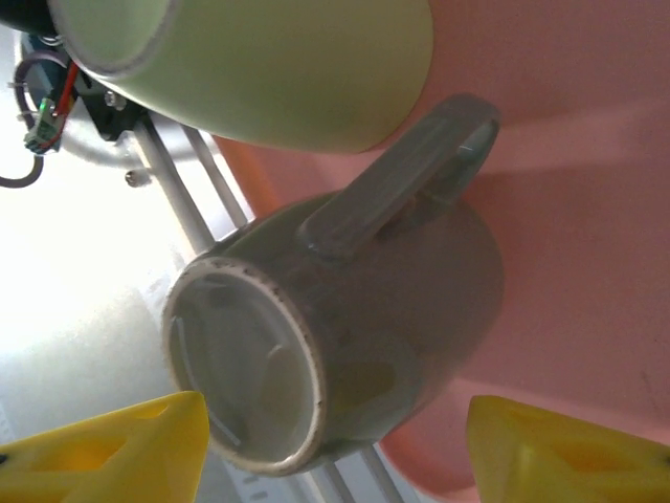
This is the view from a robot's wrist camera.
Compute the x-y correction (tool frame, no approach) needed to point the gripper at the mug at 321,324. left 0.3 centimetres, up 2.4 centimetres
